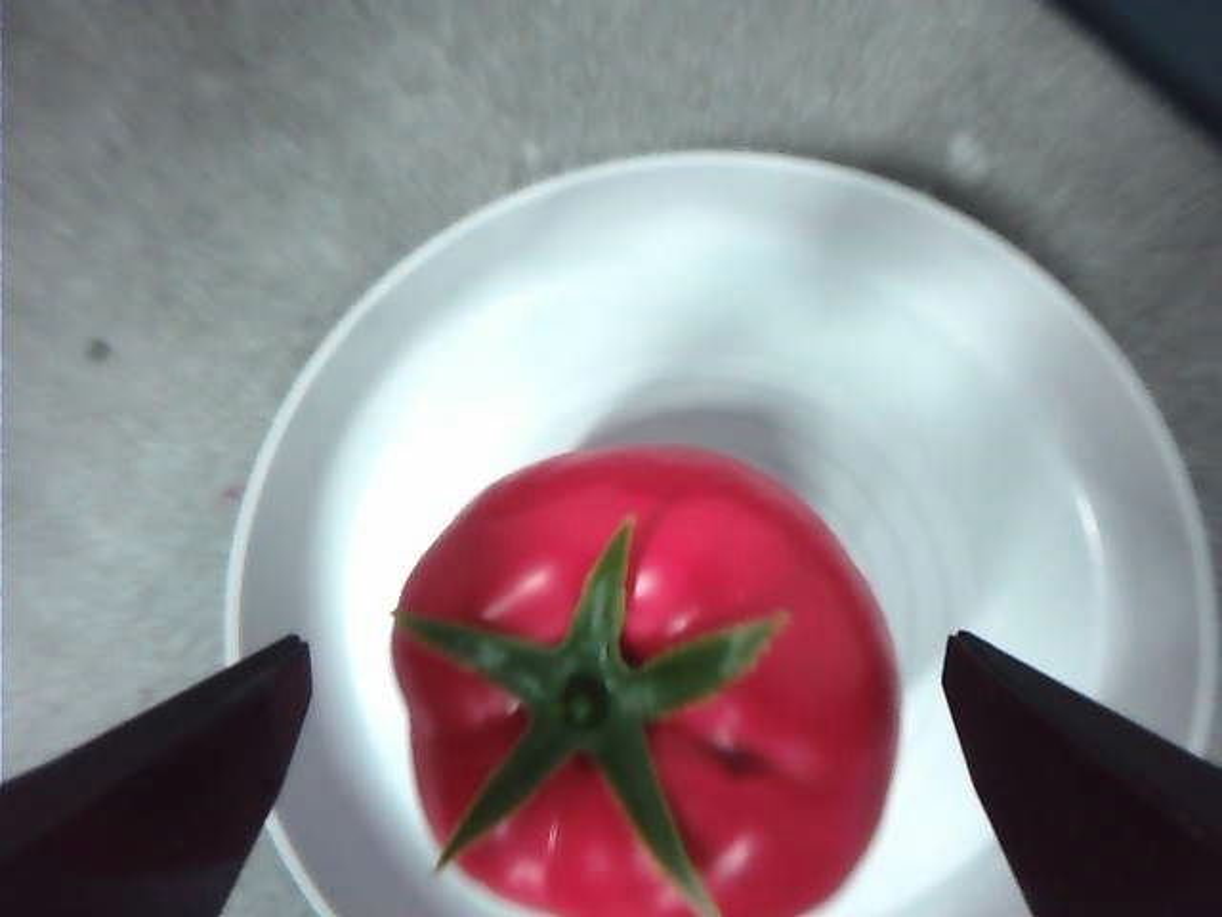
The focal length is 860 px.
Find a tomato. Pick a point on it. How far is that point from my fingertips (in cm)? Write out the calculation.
Where the fingertips would meet: pixel (633, 662), depth ≈ 12.3 cm
Tomato: pixel (770, 749), depth ≈ 11.2 cm
Forward = object depth - fingertip depth = 11.2 - 12.3 = -1.1 cm
Right of the fingertips ≈ 1.8 cm
Down from the fingertips ≈ 0.8 cm
Distance = sqrt(forward^2 + right^2 + down^2) = sqrt((-1.1)^2 + 1.8^2 + 0.8^2) = 2.3 cm
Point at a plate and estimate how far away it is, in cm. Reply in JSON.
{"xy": [795, 316], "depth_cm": 17.3}
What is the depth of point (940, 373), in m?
0.17
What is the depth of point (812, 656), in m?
0.12
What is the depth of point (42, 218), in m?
0.19
